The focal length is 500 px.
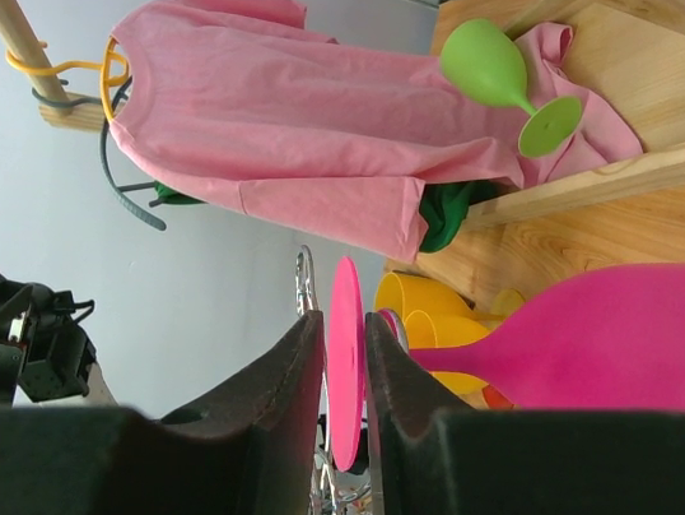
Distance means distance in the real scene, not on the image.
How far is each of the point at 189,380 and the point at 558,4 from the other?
918mm

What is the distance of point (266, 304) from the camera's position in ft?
3.397

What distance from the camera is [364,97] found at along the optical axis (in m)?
0.649

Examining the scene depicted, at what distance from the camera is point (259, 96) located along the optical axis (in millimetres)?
592

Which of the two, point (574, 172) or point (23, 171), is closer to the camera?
point (574, 172)

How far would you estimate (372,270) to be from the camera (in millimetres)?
1073

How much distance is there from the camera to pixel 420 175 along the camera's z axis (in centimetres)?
52.5

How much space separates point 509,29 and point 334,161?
0.295 meters

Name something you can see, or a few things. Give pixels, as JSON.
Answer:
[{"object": "green wine glass", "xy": [502, 75]}, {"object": "pink bowl", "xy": [623, 339]}]

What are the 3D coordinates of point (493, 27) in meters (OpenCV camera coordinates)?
(0.176, -0.268, 0.567)

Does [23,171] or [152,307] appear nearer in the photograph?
[23,171]

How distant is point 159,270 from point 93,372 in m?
0.377

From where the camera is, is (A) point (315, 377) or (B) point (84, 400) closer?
(A) point (315, 377)

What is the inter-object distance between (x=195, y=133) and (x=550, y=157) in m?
0.376

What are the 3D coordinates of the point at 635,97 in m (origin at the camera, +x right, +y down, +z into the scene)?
(0.279, -0.152, 0.455)

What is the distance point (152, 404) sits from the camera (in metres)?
1.026

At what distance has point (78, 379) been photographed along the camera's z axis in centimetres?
56.7

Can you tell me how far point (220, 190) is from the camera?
18.05 inches
